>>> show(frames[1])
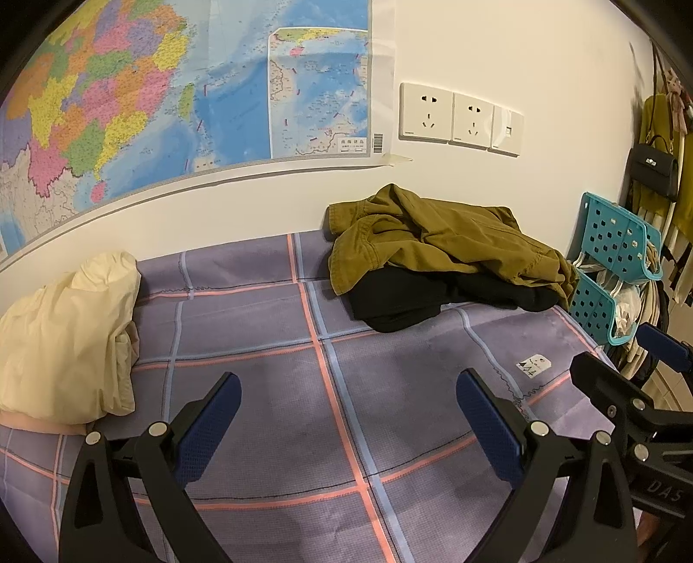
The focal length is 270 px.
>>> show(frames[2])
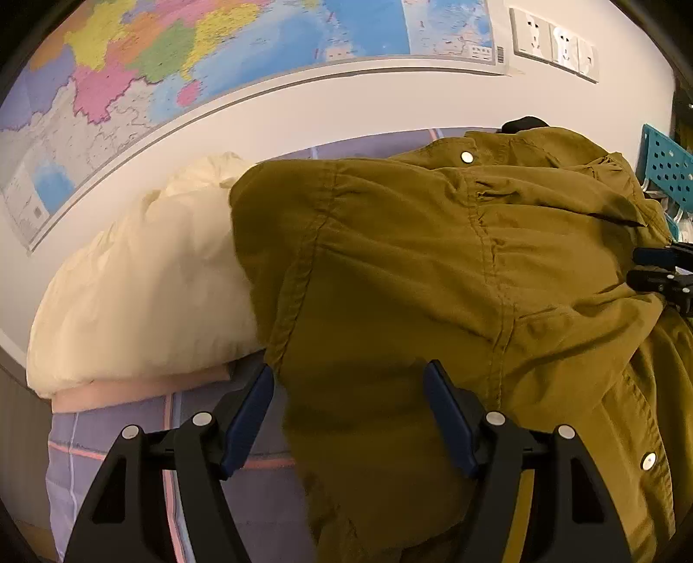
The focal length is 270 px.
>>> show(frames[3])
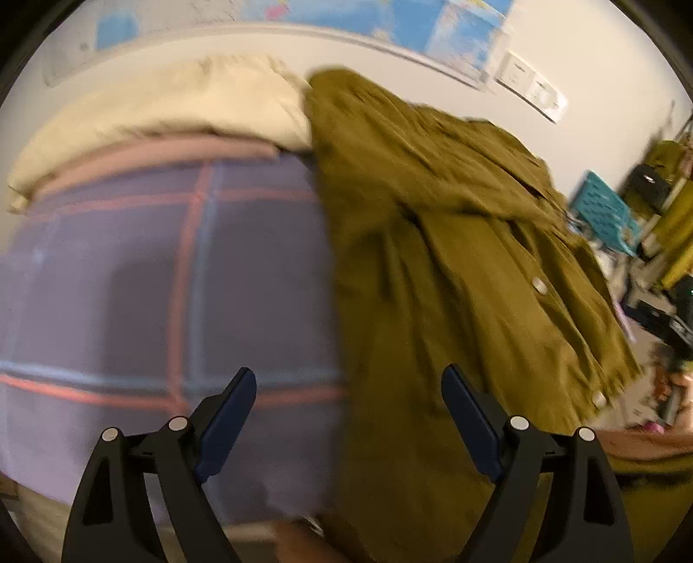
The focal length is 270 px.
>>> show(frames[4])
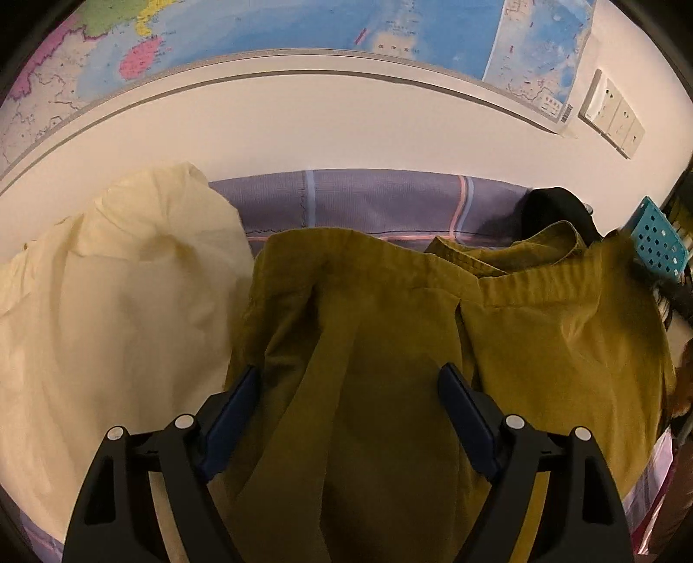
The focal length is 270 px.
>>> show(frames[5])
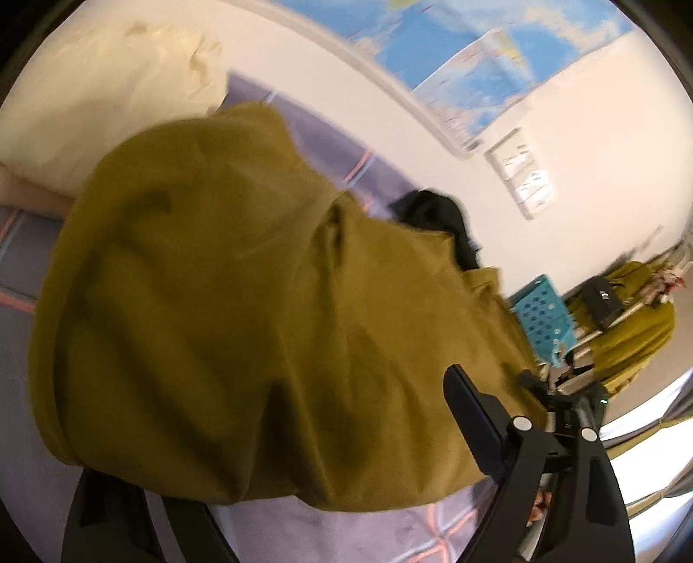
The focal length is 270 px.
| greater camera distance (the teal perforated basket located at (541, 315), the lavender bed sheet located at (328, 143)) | The teal perforated basket. |
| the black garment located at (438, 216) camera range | 35.7 cm. |
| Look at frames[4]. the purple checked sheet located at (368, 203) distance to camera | 22.7 cm. |
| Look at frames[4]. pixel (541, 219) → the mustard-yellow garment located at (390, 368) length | 29.8 cm. |
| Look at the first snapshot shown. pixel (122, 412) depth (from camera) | 15.9 cm. |
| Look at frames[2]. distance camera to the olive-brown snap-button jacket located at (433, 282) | 13.2 cm. |
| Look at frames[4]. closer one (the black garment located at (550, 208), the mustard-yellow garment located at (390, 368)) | The mustard-yellow garment. |
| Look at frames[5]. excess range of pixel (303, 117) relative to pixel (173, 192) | 20.7 cm. |
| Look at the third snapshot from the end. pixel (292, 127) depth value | 22.6 cm. |
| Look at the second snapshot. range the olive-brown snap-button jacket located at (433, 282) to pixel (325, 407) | 8.1 cm. |
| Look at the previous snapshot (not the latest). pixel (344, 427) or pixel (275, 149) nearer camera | Pixel (344, 427). |
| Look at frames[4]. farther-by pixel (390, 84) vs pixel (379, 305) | 2.6 cm. |
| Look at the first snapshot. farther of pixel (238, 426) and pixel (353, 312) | Pixel (353, 312). |
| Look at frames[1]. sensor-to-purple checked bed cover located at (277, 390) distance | 21.5 cm. |
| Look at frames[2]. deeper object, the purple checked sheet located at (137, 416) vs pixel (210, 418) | The purple checked sheet located at (137, 416). |
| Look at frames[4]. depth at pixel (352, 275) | 13.7 cm. |
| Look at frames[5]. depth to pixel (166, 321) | 6.3 cm. |
